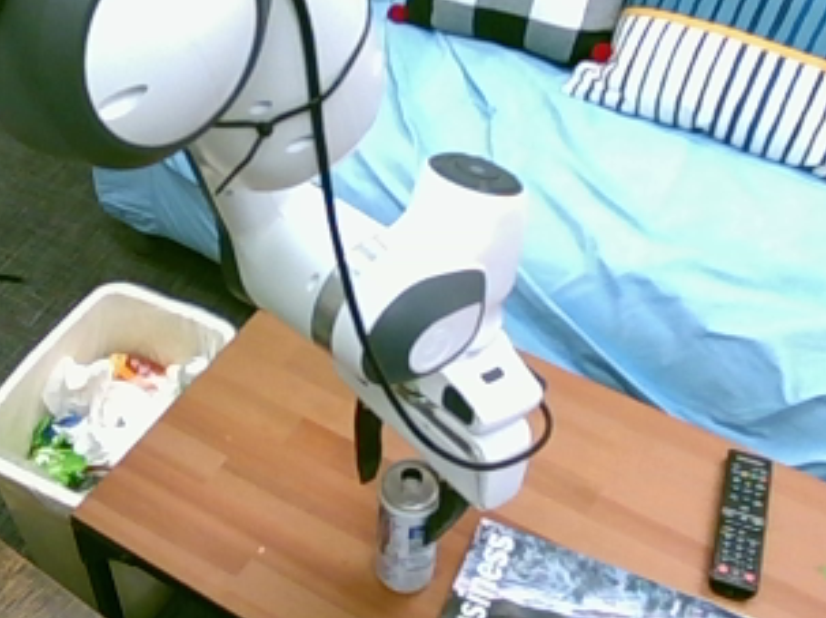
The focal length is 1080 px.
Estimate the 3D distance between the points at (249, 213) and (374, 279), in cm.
9.4
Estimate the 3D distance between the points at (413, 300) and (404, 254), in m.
0.034
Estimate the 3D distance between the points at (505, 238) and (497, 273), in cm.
2.8
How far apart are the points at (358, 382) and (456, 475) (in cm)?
12.4
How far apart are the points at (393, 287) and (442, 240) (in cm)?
5.1
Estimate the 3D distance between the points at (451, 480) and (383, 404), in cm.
8.5
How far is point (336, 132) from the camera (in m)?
0.512
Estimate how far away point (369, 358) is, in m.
0.694
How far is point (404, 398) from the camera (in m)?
0.867
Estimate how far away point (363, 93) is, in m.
0.511
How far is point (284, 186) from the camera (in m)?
0.542
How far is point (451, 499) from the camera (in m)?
0.870
